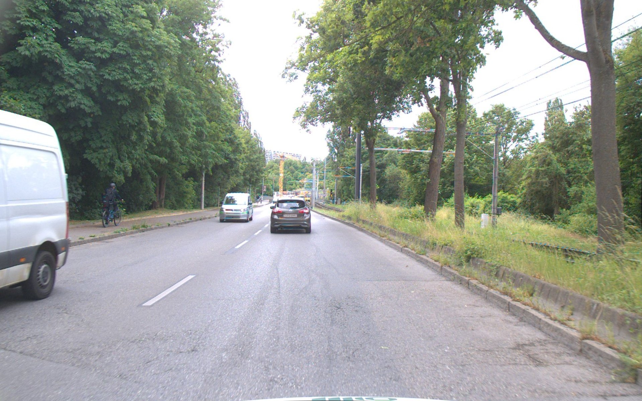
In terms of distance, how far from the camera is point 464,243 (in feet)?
37.7

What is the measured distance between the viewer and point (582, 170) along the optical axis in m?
40.5

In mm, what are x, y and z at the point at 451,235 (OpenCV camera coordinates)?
(3158, 926, 13590)

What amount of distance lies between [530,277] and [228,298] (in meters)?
4.57

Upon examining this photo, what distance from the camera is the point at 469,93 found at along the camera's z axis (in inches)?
678

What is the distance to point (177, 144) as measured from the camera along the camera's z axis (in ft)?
110

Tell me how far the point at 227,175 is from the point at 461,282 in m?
45.9

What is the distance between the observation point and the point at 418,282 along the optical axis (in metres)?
10.00

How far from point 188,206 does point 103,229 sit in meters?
25.4

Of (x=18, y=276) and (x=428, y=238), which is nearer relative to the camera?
(x=18, y=276)

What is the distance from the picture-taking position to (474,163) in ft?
201

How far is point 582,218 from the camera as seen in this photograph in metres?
33.7

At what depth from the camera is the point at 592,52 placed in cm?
961

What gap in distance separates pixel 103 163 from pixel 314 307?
1893 centimetres

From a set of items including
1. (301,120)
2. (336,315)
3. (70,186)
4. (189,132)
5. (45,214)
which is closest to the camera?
(336,315)

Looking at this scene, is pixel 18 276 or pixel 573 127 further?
pixel 573 127

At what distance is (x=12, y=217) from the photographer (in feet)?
23.5

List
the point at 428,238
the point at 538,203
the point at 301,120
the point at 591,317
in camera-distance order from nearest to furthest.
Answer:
the point at 591,317 → the point at 428,238 → the point at 301,120 → the point at 538,203

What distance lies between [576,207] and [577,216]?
205 centimetres

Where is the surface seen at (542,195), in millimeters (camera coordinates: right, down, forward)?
(16768, -128, 41913)

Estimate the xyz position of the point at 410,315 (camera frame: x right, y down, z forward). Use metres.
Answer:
(1.13, 1.50, 7.20)

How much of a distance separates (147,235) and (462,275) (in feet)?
49.9

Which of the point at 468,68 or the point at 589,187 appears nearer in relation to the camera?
the point at 468,68
